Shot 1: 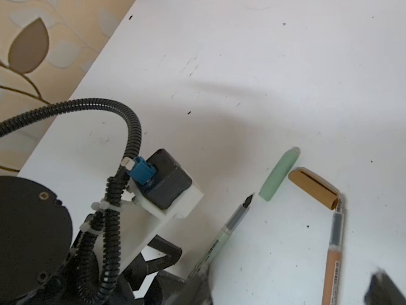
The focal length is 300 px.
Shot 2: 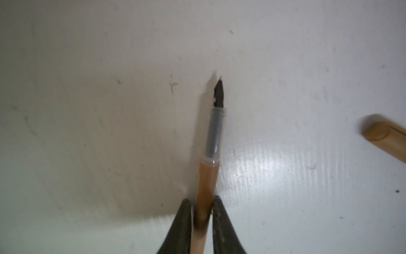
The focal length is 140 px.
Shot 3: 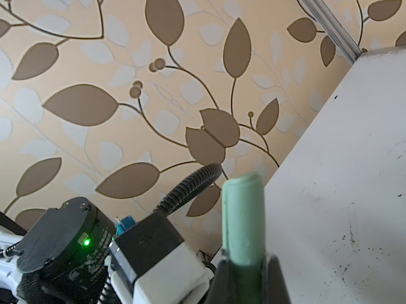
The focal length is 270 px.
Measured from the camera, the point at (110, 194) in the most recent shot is 75.7cm away.
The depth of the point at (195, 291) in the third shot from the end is 10.0cm.
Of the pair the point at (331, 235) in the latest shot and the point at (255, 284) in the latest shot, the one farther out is the point at (331, 235) in the latest shot.
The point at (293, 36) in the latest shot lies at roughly 75.5cm from the camera.
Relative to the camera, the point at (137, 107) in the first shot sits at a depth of 55.5cm.
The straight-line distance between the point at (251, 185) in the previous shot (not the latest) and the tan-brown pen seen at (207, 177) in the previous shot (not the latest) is 3.4cm.
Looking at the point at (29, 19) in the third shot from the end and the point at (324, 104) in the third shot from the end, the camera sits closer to the point at (324, 104) in the third shot from the end.
